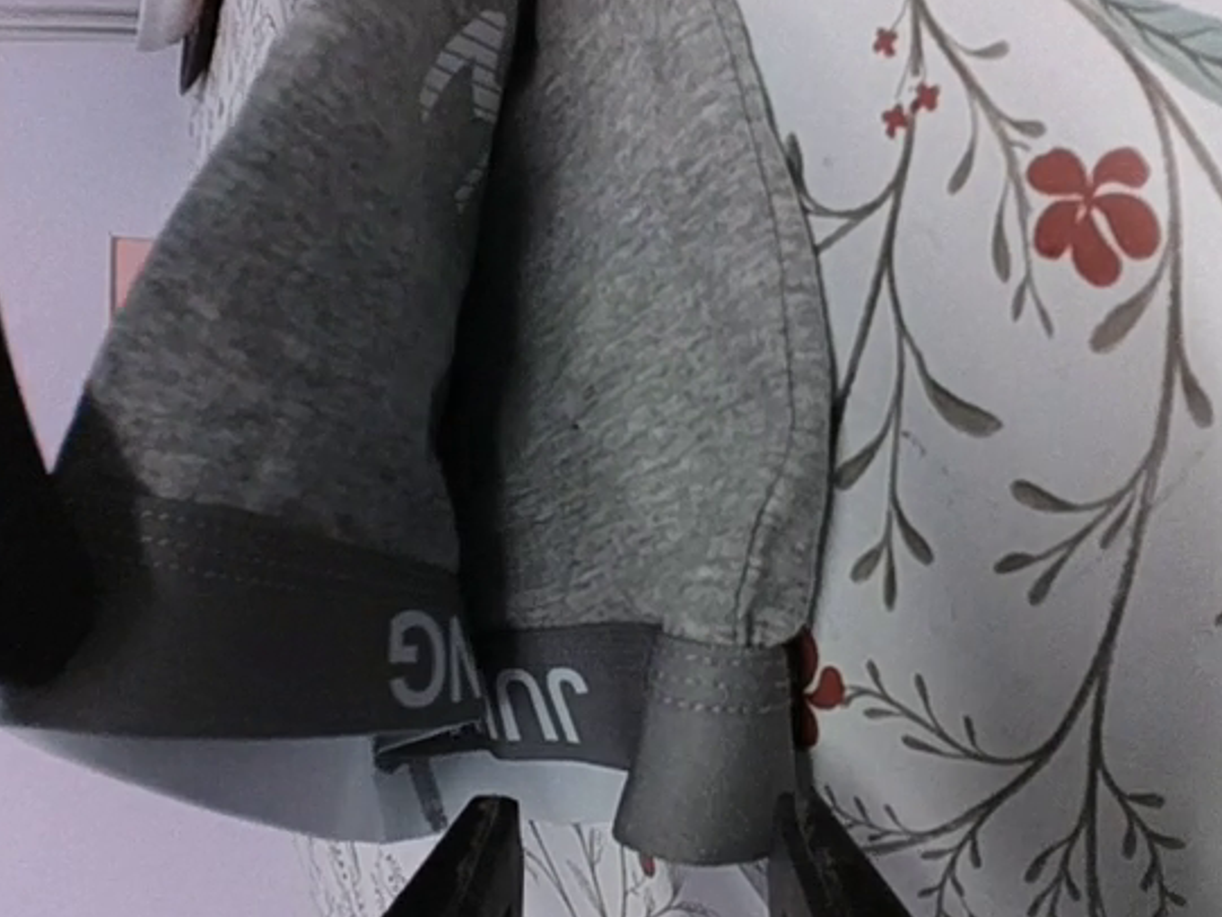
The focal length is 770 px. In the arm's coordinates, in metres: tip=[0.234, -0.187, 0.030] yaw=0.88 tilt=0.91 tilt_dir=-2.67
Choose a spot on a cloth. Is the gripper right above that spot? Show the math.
Cloth: pixel (577, 208)
Going straight down, the gripper lands at: (670, 819)
Gap right in the picture ~ -0.044 m
Gap up in the picture ~ 0.087 m
Picture right, in the arm's axes = (cos(yaw), sin(yaw)) = (cos(0.88), sin(0.88)) = (0.637, 0.771)
Picture up, in the arm's axes = (-sin(yaw), cos(yaw)) = (-0.771, 0.637)
Move = gap right * picture right + gap up * picture up = -0.044 * (0.637, 0.771) + 0.087 * (-0.771, 0.637) = (-0.095, 0.021) m
Target = tip + move = (0.234, -0.187) + (-0.095, 0.021) = (0.139, -0.166) m
Length of the move = sqrt((-0.095)**2 + 0.021**2) = 0.097 m
Lined up (within 0.02 m)? 0.097 >= 0.02, so no
